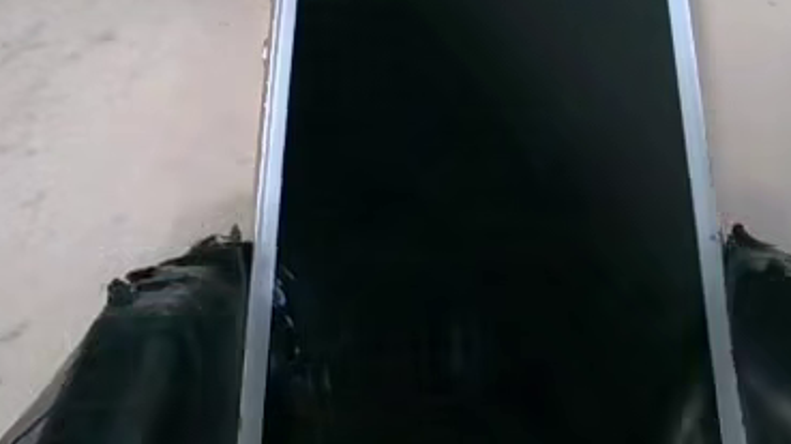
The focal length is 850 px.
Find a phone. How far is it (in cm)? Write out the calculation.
Position in the image: (489, 234)
Endpoints: (251, 273), (721, 273)
Span in pixels = 721 - 251 = 470 px
Real span ≈ 5.4 cm
Depth = focal length × real span / span in pixels = 850 × 5.4 / 470 = 9.8 cm
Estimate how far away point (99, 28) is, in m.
0.12
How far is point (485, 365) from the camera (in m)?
0.09
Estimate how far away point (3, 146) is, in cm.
11.2
